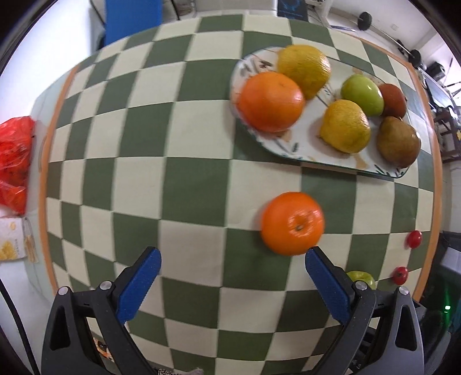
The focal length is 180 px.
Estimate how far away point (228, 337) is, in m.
0.19
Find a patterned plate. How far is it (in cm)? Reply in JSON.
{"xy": [305, 138], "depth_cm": 17.6}
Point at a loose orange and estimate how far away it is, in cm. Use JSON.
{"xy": [292, 223], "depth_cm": 14.1}
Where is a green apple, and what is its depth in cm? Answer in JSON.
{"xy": [363, 93], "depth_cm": 13.1}
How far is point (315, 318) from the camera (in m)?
0.18
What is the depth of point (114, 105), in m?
0.20
